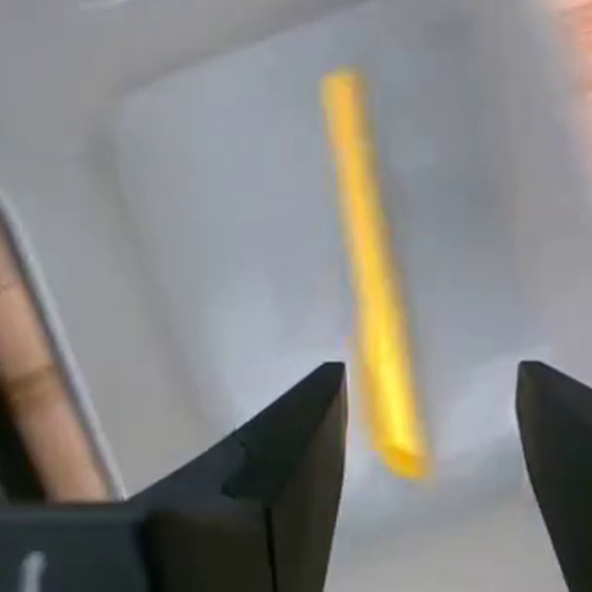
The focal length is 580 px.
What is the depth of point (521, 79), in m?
0.185
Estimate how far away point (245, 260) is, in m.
0.196
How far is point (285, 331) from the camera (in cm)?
19.9
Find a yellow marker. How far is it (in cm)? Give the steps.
Location: (371, 329)
Opposite edges: (336, 71), (404, 477)
Size in the image = √((404 − 336)² + (477 − 71)²) = 412 px
Physical size ≈ 13.8 cm
Depth = focal length × physical size / size in the image = 580 × 13.8 / 412 = 19.4 cm
